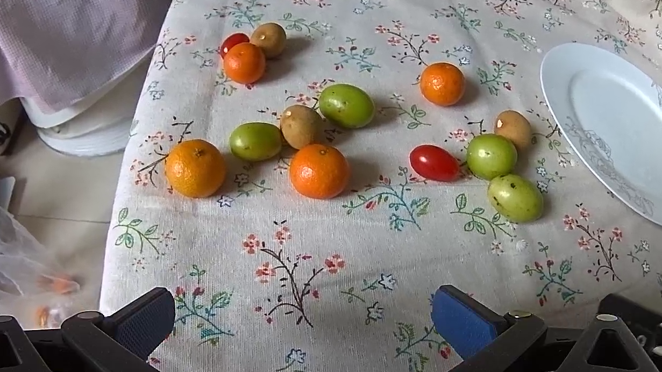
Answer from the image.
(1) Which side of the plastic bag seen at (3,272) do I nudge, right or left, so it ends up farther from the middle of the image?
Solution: right
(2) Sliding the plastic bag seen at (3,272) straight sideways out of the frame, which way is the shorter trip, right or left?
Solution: left
